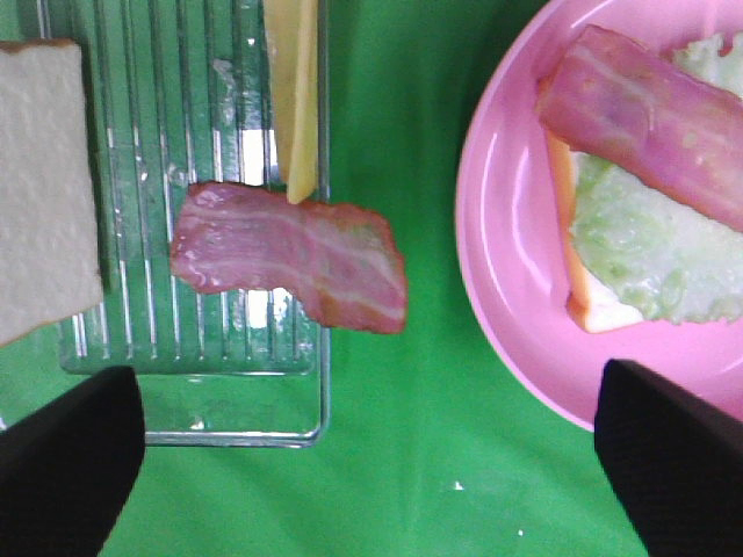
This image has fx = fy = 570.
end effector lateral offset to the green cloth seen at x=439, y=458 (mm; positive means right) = 37
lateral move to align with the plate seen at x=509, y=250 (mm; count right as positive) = 65
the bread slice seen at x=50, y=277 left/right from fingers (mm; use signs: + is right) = -121
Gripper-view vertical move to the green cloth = down
